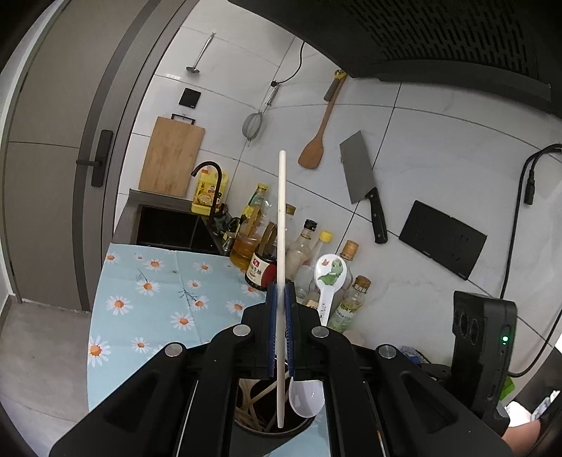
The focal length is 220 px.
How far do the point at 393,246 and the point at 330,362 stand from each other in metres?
0.414

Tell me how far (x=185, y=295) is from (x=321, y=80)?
2.727 ft

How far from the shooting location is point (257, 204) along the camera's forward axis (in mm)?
682

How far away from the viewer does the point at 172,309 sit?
41.0 centimetres

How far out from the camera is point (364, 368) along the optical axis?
0.212ft

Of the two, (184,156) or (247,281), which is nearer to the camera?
(247,281)

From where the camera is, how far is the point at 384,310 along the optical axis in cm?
40.8

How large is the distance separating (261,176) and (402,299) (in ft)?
2.349

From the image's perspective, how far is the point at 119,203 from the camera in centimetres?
85.8

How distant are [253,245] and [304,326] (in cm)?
59.5

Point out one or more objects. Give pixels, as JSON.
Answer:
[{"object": "white chopstick", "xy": [281, 218]}]

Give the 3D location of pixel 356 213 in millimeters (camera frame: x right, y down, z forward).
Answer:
(178, -51, 501)

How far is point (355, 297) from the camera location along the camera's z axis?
1.370 ft

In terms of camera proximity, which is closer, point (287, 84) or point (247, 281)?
point (247, 281)

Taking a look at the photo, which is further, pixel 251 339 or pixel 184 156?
pixel 184 156

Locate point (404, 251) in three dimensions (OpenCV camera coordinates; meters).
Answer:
(0.248, 0.032, 0.393)

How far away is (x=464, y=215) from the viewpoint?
0.293 metres

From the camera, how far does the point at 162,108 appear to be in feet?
2.537
